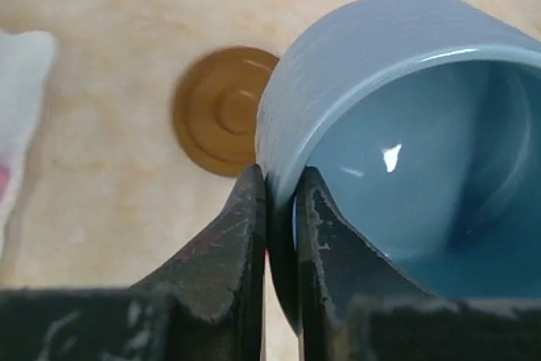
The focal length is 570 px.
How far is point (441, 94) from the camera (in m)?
0.184
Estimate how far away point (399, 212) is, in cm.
18.8
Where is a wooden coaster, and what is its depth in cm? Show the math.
Pixel: (222, 83)
Opposite edges: (205, 169), (232, 47)
Span in pixels = √((232 − 205)² + (169 − 47)²) = 125 px
True span ≈ 10.4 cm
Depth = focal length × true span / span in pixels = 570 × 10.4 / 125 = 47.4 cm
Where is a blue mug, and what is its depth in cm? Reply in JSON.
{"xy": [478, 152], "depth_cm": 18.5}
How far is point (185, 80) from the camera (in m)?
0.469
